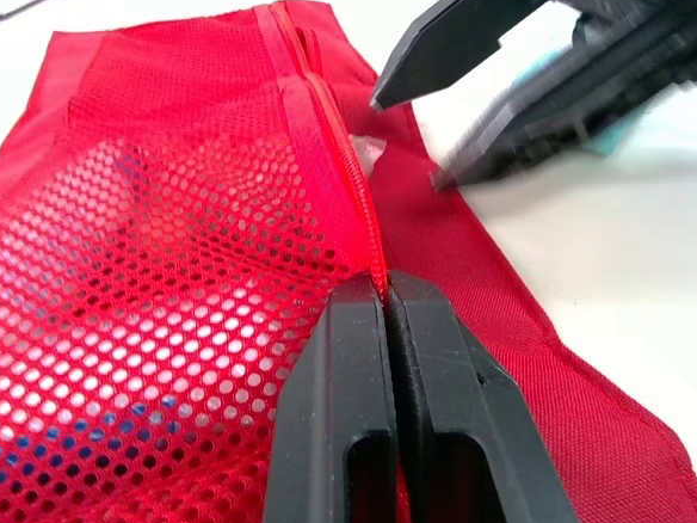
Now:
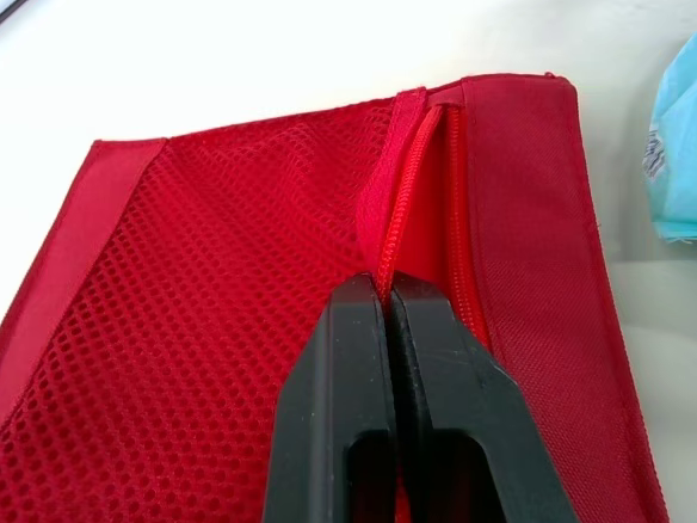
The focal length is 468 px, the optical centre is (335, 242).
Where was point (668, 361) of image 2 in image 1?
[509, 185]
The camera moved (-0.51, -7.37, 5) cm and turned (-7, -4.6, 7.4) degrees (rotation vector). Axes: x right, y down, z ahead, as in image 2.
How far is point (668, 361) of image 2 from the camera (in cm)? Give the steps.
Match in image 1: (509, 185)
Lens distortion: too large to triangulate
Depth by eye ~ 10.2 cm
